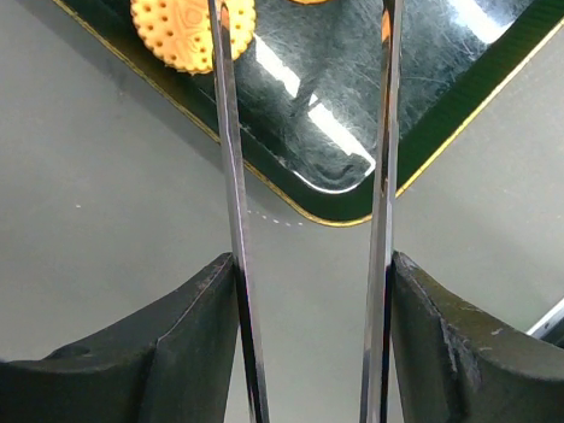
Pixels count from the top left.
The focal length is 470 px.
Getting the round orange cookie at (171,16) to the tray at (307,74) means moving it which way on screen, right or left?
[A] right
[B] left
A
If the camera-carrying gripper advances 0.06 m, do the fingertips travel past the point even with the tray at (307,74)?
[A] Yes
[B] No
B
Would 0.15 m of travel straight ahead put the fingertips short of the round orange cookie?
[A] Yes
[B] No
B
